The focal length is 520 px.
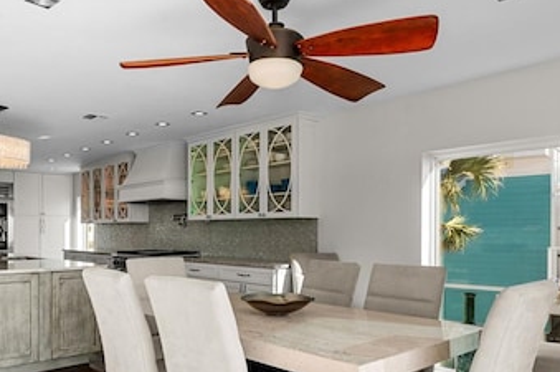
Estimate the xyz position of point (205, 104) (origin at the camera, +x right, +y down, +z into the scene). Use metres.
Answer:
(-0.68, -0.71, 4.68)

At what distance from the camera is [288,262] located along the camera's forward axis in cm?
517

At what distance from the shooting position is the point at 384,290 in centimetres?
315

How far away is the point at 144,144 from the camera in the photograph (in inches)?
260

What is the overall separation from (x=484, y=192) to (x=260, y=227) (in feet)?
7.38

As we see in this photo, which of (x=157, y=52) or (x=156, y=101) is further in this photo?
(x=156, y=101)

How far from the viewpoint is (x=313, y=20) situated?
9.35ft

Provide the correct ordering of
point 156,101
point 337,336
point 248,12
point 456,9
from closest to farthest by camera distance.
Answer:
point 248,12
point 337,336
point 456,9
point 156,101

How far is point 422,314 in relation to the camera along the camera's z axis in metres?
2.95

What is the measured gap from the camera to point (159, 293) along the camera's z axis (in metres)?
1.99

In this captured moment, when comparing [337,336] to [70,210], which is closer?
[337,336]

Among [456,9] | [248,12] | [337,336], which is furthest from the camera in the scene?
[456,9]

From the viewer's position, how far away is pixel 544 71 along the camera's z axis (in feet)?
12.3

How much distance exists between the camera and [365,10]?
2.75 meters

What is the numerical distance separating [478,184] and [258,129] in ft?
7.12

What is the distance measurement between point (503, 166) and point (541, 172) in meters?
0.32

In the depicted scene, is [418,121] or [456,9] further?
[418,121]

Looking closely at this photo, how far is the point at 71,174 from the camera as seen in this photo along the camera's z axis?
30.3 feet

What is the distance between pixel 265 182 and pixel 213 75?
167 centimetres

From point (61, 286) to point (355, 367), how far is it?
321cm

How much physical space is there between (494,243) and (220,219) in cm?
278

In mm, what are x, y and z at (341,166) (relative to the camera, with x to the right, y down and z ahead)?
(556, -170, 4928)

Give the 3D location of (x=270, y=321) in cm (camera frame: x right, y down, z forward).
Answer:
(-5, 65, 241)
